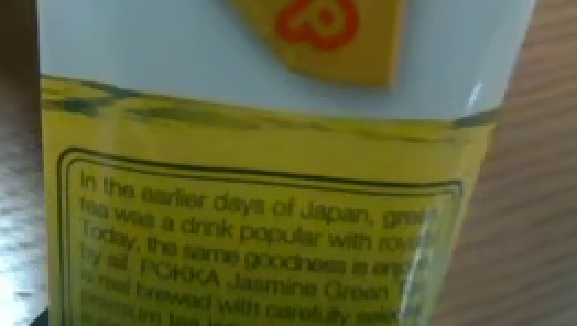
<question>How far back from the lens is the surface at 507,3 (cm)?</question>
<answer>5.6 centimetres.</answer>
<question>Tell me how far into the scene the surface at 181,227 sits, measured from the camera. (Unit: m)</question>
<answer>0.061 metres.</answer>
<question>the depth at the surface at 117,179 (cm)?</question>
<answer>6.0 centimetres.</answer>
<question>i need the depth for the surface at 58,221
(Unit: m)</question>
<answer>0.063 metres.</answer>
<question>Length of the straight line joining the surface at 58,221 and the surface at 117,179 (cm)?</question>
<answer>0.8 centimetres.</answer>
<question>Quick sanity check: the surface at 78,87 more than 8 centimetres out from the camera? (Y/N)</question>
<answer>N.</answer>
